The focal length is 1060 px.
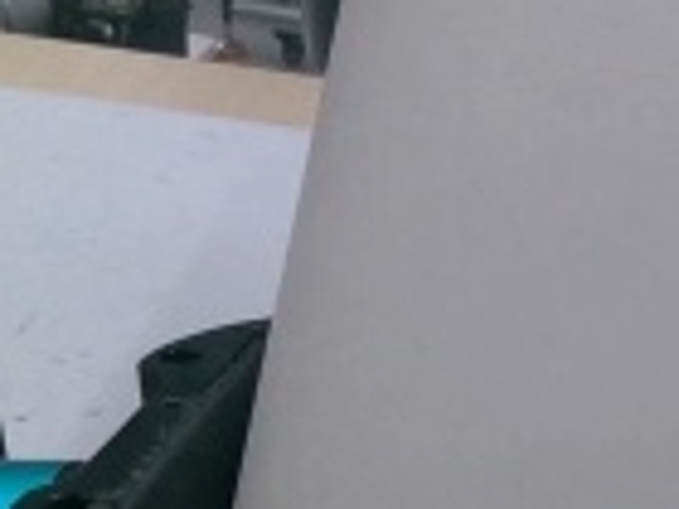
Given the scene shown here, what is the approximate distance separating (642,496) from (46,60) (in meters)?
0.54

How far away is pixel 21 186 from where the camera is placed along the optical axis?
43.8cm

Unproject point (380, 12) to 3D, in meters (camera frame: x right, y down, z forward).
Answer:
(0.004, -0.018, 0.083)

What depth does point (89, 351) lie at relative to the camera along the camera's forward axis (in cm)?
34.7

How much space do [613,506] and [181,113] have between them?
0.47m

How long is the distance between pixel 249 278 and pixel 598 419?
0.33 metres

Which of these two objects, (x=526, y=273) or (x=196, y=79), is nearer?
(x=526, y=273)

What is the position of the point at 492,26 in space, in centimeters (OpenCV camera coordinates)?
(1.1, -1.6, 7.7)

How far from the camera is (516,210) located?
0.233 feet

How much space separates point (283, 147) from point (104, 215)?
99 millimetres

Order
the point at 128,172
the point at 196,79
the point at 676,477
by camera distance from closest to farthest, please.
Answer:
the point at 676,477 < the point at 128,172 < the point at 196,79

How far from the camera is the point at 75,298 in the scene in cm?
37.4

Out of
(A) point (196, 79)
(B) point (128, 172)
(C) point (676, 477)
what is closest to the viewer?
(C) point (676, 477)

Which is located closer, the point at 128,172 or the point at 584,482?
the point at 584,482

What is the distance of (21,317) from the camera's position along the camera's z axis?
1.190 ft

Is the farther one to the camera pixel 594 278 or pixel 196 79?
pixel 196 79

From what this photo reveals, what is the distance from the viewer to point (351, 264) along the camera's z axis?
7.7 cm

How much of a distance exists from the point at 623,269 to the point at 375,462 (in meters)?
0.02

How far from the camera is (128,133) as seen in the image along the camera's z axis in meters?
0.49

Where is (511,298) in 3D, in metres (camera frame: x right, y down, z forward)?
(0.011, 0.003, 0.069)

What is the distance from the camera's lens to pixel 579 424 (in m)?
0.06

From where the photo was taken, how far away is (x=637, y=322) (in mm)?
66
